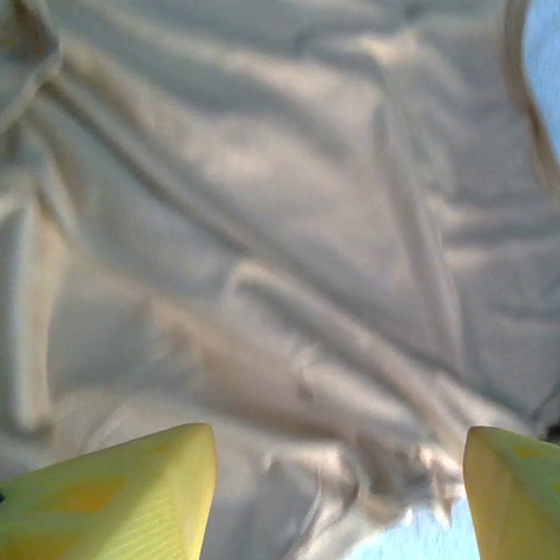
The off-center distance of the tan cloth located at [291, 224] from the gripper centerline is 0.024 m to the left.
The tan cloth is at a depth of 0.230 m.
